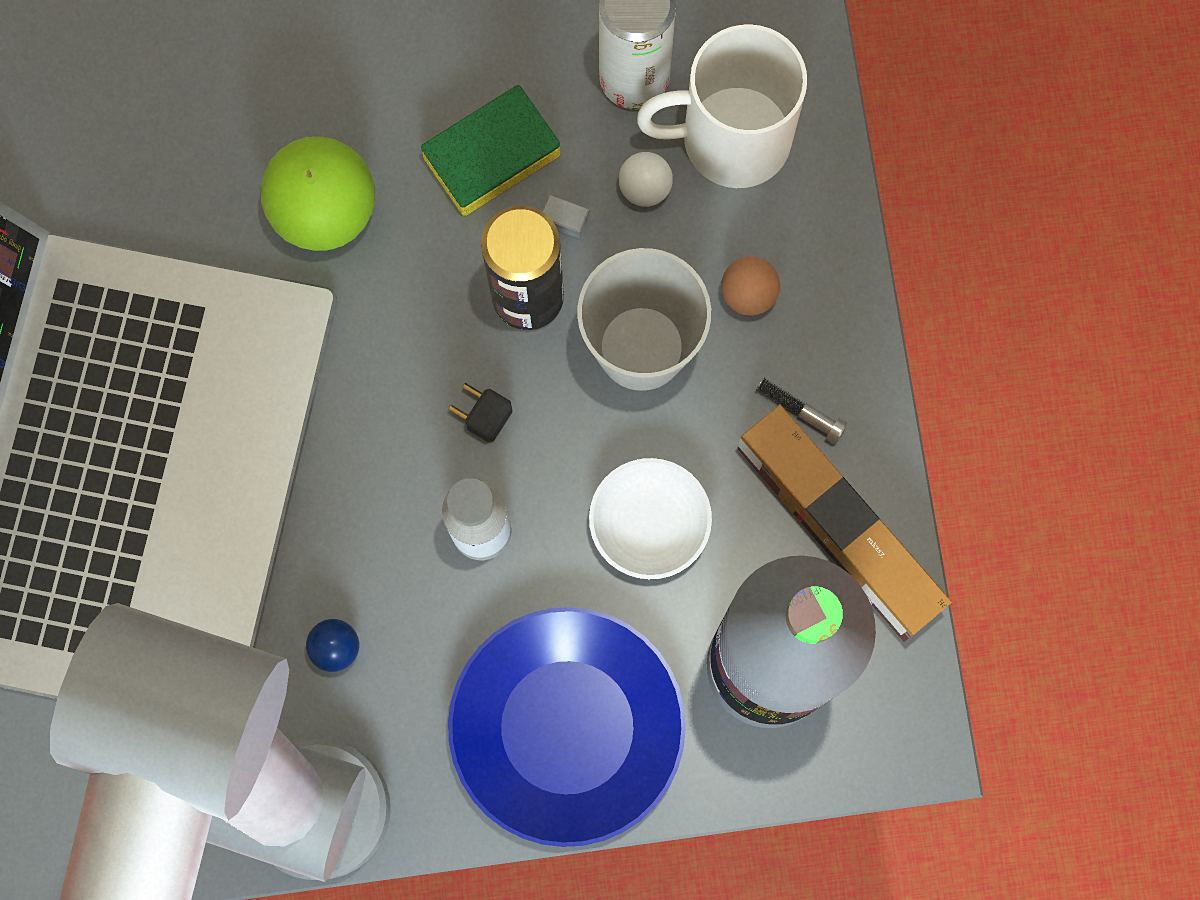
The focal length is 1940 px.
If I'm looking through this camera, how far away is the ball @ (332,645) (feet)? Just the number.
4.4

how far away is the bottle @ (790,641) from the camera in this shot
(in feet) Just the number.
3.6

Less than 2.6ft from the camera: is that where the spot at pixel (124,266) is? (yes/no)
no

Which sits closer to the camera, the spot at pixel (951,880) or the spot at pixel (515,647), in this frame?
spot at pixel (515,647)

